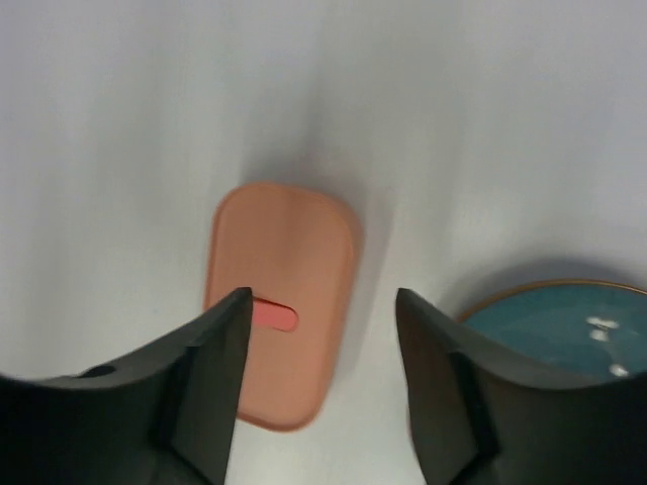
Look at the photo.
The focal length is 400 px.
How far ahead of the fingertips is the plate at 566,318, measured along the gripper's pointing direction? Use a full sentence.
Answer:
The approach depth from the fingertips to the plate at 566,318 is about 2.0 in.
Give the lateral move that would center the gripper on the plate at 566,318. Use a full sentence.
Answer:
In the left-right direction, the plate at 566,318 is displaced from the claw by 6.4 in to the right.
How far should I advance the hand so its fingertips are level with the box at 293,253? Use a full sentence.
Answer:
Depth-wise, along the approach, the box at 293,253 lies in front of the fingers by 3.5 in.
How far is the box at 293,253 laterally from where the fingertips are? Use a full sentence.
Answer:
Measured left/right from the fingertips, the box at 293,253 sits 0.8 in to the left.
